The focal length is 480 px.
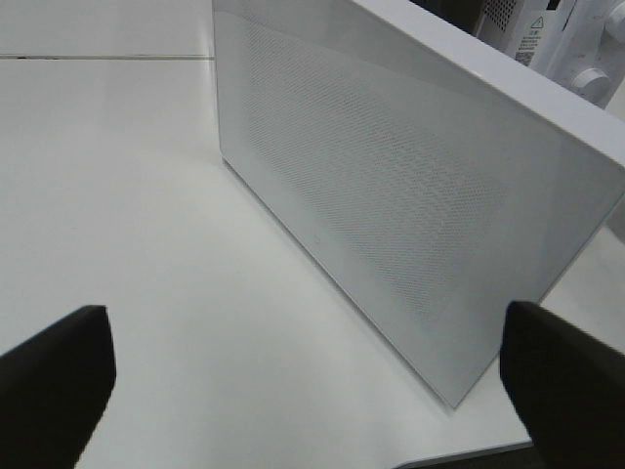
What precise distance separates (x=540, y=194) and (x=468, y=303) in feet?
0.31

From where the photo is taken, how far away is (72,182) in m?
0.49

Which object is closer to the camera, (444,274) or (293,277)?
(444,274)

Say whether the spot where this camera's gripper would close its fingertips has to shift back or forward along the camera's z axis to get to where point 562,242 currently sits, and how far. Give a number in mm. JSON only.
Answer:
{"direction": "forward", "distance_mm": 103}

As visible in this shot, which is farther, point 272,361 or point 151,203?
point 151,203

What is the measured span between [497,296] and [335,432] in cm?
16.1

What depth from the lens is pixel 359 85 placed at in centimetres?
29.4

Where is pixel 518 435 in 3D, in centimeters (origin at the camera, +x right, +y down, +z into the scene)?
(15.3, 16.4, 35.9)

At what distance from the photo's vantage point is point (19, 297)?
1.310 feet

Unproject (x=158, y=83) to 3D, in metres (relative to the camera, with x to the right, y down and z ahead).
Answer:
(-0.193, -0.165, 0.617)

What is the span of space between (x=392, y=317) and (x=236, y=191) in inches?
8.43

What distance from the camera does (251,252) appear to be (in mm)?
450

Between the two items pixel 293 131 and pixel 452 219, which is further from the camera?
pixel 293 131

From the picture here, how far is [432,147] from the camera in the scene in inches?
10.46

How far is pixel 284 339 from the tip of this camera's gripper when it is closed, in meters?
0.28

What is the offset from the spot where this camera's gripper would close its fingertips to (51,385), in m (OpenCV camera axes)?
(-0.050, 0.001, -0.028)

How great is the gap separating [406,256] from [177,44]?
20.15 inches

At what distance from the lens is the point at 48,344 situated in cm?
9.5

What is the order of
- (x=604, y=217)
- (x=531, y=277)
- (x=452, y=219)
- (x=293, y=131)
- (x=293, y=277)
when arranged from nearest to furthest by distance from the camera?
(x=604, y=217)
(x=531, y=277)
(x=452, y=219)
(x=293, y=131)
(x=293, y=277)

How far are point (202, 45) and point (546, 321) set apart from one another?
66.8 centimetres

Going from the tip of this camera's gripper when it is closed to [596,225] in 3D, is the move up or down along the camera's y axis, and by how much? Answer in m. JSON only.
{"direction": "up", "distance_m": 0.027}

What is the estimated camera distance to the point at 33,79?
0.60 meters

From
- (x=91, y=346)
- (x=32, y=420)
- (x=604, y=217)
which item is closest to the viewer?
(x=32, y=420)

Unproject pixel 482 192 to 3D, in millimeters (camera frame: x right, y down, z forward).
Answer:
(89, -11, 250)

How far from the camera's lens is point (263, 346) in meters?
0.39

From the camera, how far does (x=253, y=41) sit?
14.74 inches

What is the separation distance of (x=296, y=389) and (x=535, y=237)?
0.22m
